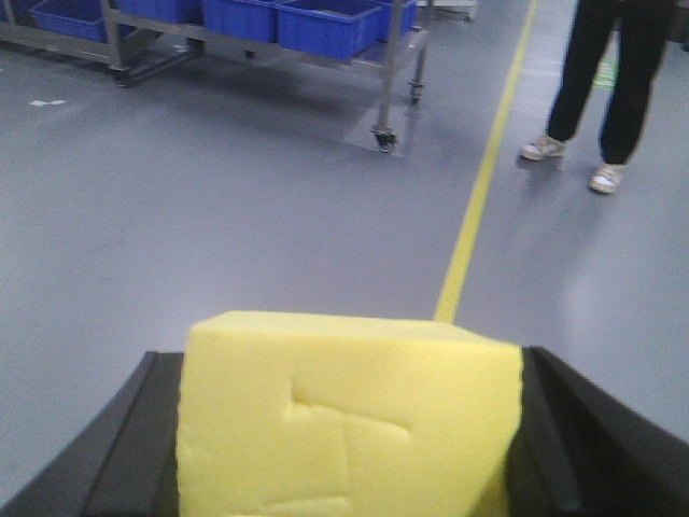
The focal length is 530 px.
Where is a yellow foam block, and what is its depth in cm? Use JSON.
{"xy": [314, 415], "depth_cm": 8.4}
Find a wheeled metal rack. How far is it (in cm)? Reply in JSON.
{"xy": [379, 61], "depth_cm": 230.6}
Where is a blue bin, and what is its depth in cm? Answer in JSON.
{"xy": [336, 29], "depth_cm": 215.2}
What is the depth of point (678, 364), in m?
1.516
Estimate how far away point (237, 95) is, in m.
2.809
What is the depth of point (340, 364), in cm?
8.6
